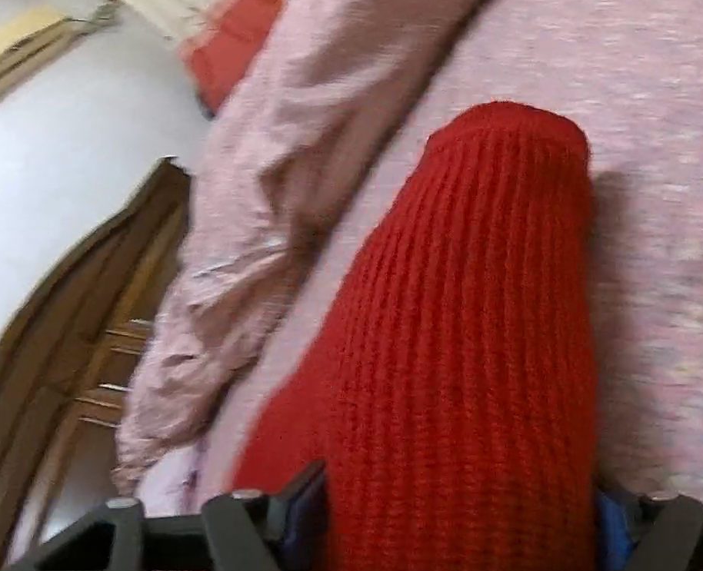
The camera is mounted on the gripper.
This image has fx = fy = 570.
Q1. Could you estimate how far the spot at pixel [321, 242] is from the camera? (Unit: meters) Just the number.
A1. 0.806

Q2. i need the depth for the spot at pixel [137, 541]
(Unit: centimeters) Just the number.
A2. 7.7

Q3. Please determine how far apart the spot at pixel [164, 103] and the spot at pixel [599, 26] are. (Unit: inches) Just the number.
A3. 105.6

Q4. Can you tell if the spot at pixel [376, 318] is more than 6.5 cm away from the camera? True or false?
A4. True

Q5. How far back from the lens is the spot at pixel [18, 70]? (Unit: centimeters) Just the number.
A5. 220.0

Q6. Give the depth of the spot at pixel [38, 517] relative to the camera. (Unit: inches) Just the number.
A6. 49.6

